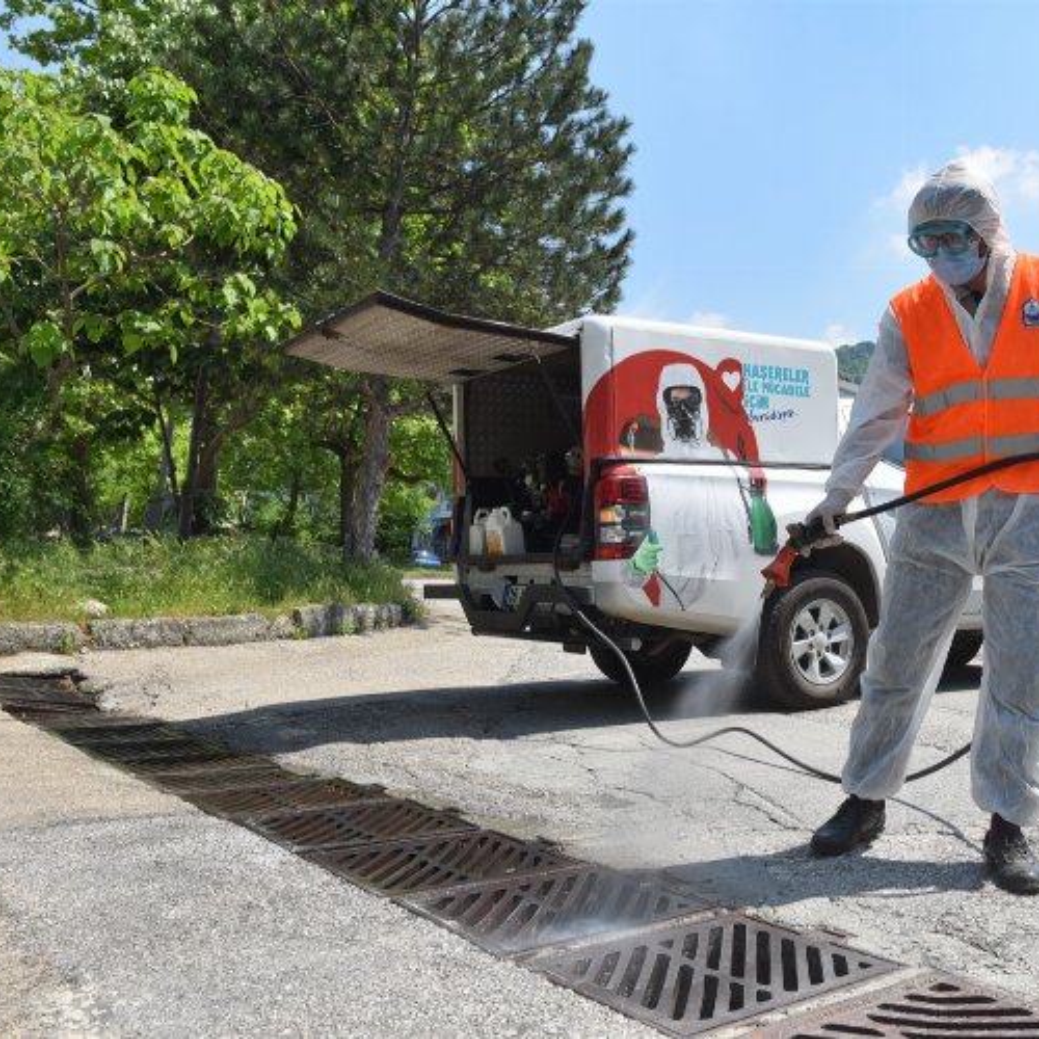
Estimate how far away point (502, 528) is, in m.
6.98
